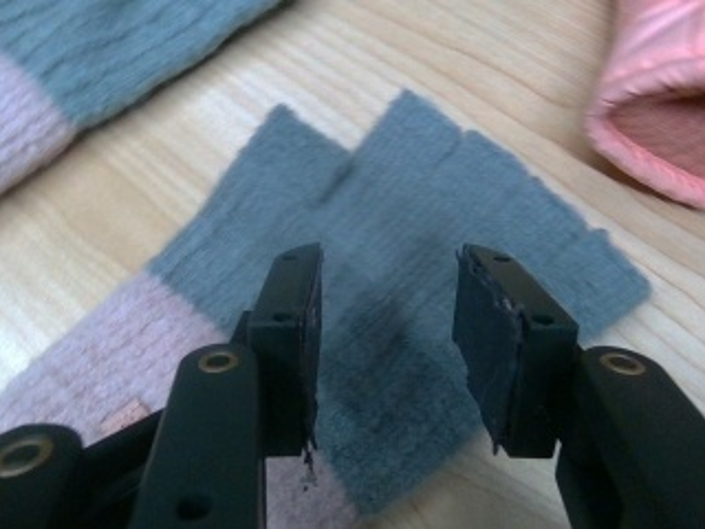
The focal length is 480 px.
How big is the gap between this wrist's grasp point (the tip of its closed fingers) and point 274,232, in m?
0.04

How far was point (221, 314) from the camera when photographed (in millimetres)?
125

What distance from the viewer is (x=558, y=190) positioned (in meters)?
0.15

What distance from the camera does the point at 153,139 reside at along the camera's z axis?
0.16 m

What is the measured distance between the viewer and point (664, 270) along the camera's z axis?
0.479 ft

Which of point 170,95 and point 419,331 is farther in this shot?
point 170,95

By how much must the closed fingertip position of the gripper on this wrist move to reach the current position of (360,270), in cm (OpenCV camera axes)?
(-0.5, -0.5, 1.0)

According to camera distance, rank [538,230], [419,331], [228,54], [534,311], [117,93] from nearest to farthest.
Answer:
1. [534,311]
2. [419,331]
3. [538,230]
4. [117,93]
5. [228,54]

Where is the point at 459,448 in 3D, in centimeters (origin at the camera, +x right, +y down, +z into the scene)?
(2.3, 3.9, 10.2)

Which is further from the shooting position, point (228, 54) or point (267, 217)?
point (228, 54)

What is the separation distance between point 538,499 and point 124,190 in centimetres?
14.9

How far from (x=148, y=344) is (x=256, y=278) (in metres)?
0.04

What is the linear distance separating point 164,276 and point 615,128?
141 millimetres

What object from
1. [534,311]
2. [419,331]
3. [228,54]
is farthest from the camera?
[228,54]

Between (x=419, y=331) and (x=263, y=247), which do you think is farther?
(x=263, y=247)

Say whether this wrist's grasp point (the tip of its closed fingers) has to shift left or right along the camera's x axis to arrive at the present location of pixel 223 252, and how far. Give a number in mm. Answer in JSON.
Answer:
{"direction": "left", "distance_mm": 43}

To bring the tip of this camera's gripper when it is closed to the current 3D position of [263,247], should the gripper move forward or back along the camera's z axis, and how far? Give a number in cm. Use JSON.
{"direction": "forward", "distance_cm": 2.1}

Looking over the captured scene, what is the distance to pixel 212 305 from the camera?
0.13 m

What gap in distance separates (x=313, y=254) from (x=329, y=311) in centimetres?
2.3

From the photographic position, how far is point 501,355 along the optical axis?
77mm

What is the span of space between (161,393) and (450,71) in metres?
0.14

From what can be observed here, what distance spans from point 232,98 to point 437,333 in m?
0.11

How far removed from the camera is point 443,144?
0.15 m

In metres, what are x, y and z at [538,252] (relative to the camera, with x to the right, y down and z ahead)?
(0.049, -0.003, 0.127)

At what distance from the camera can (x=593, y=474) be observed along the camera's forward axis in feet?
0.21

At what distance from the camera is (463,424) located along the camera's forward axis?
10.0 centimetres

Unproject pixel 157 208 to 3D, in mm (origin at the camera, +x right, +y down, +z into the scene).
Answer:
(-62, -18, 150)
